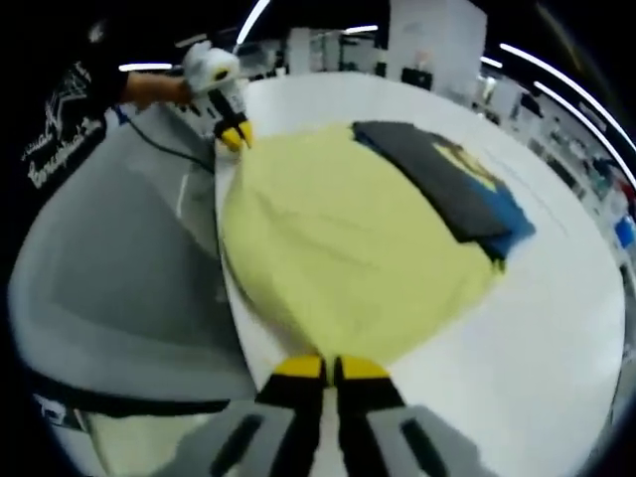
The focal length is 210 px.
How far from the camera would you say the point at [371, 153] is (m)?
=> 0.261 metres
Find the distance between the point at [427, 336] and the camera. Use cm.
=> 12.7 centimetres
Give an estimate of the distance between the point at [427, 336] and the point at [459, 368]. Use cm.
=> 3.8 centimetres
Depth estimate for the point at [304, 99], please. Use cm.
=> 50.5 centimetres
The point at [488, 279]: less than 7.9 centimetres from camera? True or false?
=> false
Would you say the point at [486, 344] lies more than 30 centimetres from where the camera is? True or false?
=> false
